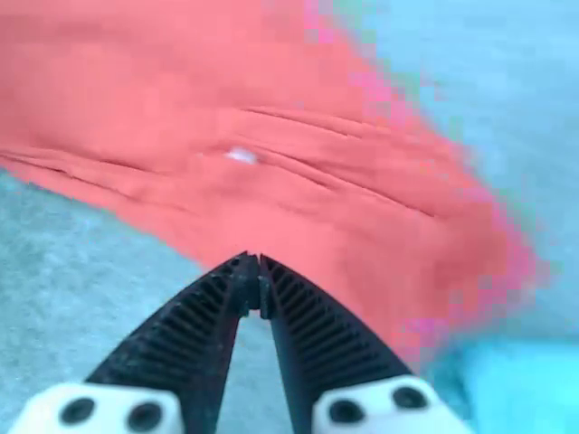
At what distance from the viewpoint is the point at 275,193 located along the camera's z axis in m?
0.205

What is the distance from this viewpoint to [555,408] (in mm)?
223

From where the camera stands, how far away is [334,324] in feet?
0.333

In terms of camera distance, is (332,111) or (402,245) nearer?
(332,111)

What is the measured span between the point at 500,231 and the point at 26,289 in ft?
0.820

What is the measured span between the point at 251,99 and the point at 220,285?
3.99 inches

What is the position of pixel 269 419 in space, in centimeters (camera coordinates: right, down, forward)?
(-0.9, 12.5, 24.8)

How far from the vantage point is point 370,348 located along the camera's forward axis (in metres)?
0.093

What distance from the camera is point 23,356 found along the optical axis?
223 millimetres

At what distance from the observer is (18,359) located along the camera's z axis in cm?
22.3

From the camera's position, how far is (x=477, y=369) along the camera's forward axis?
0.692 ft

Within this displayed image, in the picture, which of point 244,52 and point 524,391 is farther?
point 524,391

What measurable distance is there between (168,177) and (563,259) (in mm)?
219

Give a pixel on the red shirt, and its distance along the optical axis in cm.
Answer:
(272, 155), 19.8 cm

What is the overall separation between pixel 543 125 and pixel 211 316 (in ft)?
0.631

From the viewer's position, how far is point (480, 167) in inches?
8.26

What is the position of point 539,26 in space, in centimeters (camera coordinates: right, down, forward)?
(11.8, -8.5, 19.0)

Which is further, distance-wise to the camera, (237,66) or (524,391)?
(524,391)
